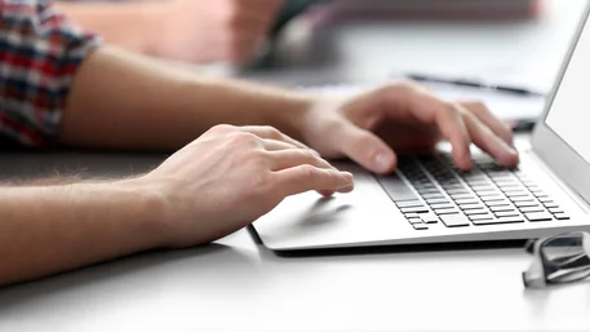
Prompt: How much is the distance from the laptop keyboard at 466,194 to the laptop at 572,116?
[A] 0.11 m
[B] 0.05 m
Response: [A]

